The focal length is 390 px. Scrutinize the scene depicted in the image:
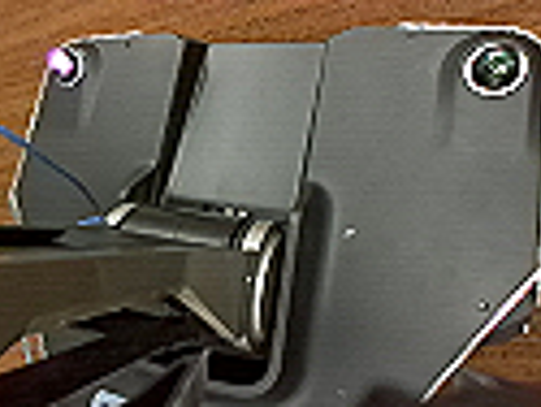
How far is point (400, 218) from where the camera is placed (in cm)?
40.3

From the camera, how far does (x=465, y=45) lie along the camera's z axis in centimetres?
40.8

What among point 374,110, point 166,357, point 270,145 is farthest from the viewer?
point 270,145

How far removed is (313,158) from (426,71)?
0.492 ft

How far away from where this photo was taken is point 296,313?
403 mm

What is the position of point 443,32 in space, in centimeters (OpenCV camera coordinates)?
(18.4, -18.2, 41.3)

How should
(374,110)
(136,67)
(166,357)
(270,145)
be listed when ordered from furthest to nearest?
(136,67), (270,145), (374,110), (166,357)

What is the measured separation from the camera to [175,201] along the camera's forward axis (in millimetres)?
496

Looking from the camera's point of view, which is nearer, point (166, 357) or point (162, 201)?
point (166, 357)

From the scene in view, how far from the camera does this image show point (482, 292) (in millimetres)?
377

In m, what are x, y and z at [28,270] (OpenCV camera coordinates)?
(-0.098, 0.027, 0.158)

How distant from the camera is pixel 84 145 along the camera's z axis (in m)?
0.536

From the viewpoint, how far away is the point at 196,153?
50.9 cm

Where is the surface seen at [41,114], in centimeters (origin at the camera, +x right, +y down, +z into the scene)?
(-33.5, -13.0, 57.1)

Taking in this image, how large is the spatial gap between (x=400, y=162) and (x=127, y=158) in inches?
13.33

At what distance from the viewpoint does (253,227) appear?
35.5 centimetres

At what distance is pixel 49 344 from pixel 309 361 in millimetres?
345

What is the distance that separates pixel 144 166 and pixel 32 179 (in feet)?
0.610

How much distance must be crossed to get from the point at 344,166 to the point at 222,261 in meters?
0.196

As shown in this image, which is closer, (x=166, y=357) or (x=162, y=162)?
(x=166, y=357)

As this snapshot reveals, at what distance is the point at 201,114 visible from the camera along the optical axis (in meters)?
0.521

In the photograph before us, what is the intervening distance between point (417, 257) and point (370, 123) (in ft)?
0.497

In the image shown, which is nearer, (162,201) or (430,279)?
(430,279)
